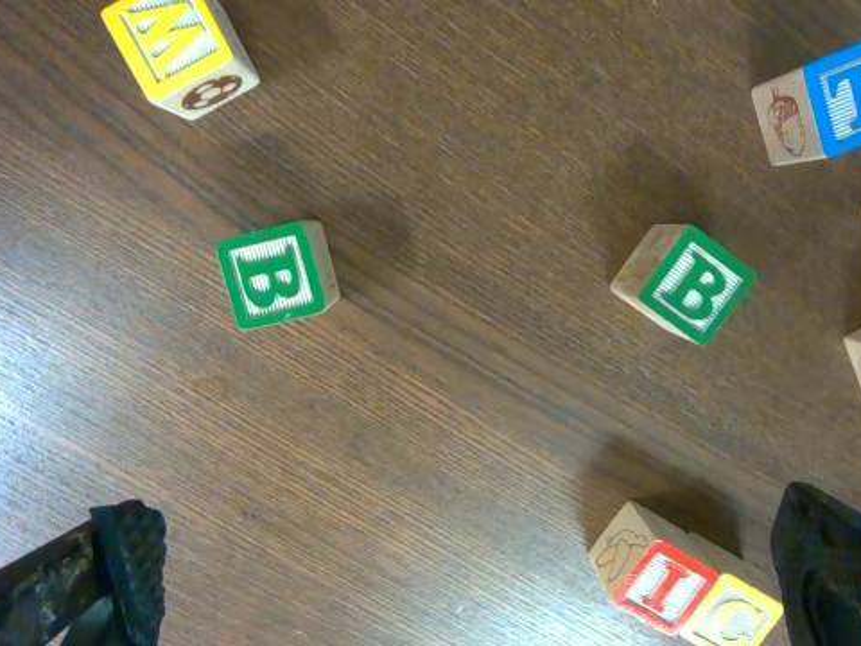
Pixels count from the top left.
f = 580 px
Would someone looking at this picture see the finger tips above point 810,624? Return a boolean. True.
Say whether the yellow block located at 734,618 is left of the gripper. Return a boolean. false
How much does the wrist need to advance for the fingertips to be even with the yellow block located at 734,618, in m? The approach-axis offset between the TCP and the yellow block located at 734,618 is 0.073m.
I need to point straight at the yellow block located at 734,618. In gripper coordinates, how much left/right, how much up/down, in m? The in-plane displacement from the gripper axis to the yellow block located at 734,618 amounts to 0.105m to the right and 0.119m down.
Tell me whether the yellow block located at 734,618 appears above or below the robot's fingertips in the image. The yellow block located at 734,618 appears below the robot's fingertips in the image.
